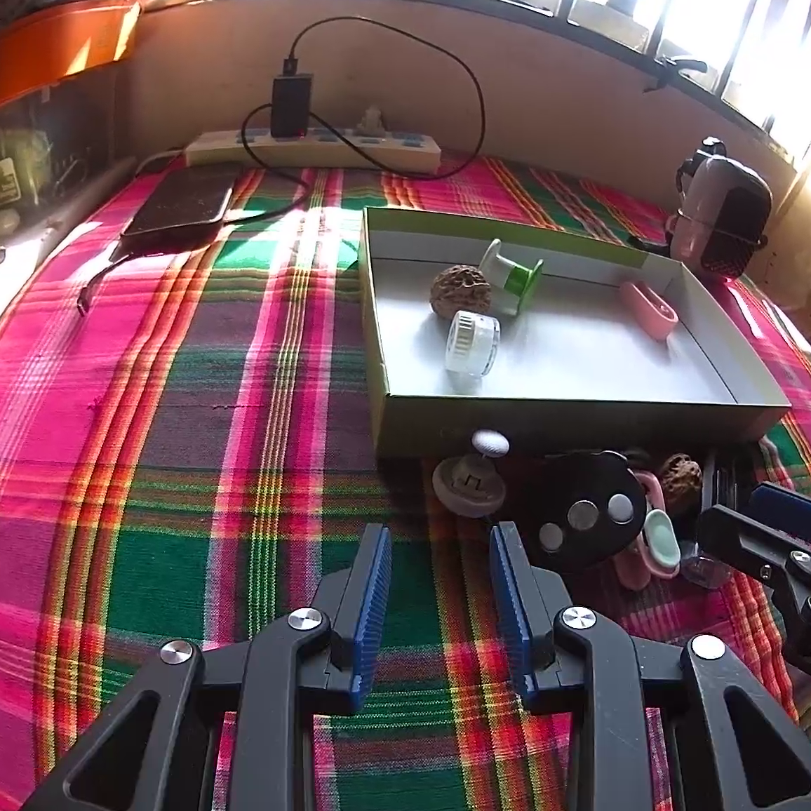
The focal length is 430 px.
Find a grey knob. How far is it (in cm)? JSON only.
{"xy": [471, 486], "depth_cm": 14.2}
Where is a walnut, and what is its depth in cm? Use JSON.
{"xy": [460, 290], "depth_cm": 20.2}
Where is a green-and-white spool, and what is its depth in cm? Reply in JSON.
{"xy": [513, 276], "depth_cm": 22.4}
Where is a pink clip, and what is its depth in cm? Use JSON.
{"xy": [649, 309], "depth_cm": 25.4}
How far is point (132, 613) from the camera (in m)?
0.104
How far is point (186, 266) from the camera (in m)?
0.213
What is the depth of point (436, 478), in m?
0.146
